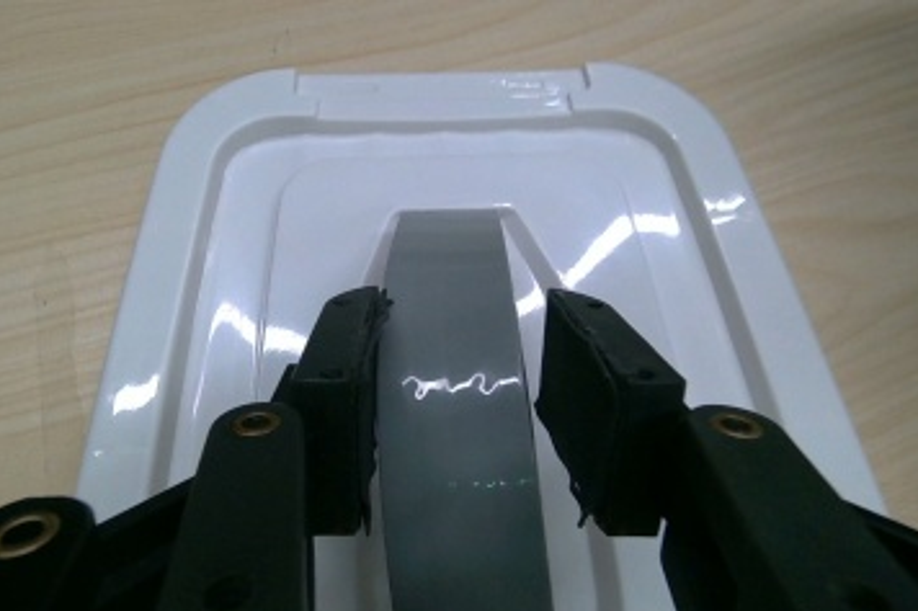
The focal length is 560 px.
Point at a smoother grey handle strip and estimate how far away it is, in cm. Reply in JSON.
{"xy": [465, 545], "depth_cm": 7.7}
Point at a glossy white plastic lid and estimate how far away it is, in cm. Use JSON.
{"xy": [586, 150], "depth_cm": 17.1}
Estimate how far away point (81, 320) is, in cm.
14.9
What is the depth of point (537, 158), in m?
0.170
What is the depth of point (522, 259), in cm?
15.6
